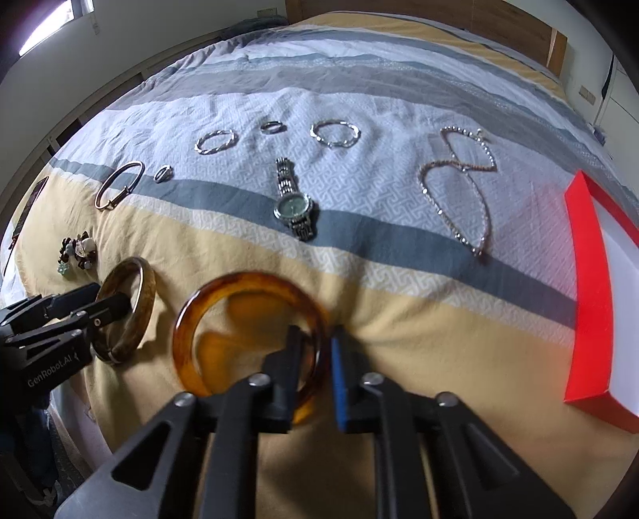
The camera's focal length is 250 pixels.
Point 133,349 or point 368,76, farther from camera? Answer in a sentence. Of point 133,349 and point 368,76, the camera is farther from point 368,76.
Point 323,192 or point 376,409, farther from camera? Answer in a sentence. Of point 323,192 and point 376,409, the camera is farther from point 323,192.
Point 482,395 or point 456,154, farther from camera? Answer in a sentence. Of point 482,395 and point 456,154, the camera is farther from point 456,154.
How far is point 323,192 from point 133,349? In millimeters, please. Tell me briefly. Straight-line distance, point 323,192 to point 133,349: 143 millimeters.
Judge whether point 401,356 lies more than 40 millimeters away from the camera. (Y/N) Y
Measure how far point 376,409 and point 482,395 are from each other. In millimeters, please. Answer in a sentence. Going straight from point 376,409 to point 482,395 covers 58 millimeters.
